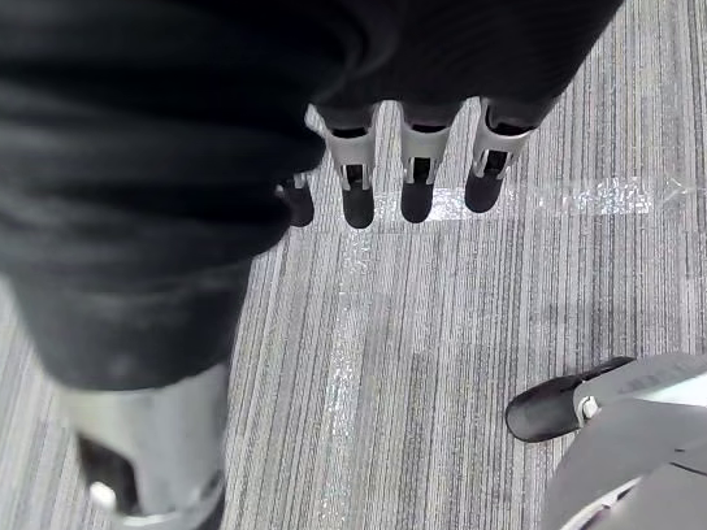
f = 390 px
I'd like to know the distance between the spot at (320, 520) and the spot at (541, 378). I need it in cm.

38.0 cm

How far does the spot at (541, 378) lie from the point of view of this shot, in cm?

52.6 cm

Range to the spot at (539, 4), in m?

0.066 m

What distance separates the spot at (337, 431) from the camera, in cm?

59.2 cm

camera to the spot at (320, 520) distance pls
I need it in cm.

56.3 cm

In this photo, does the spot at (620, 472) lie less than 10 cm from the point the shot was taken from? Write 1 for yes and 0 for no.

0

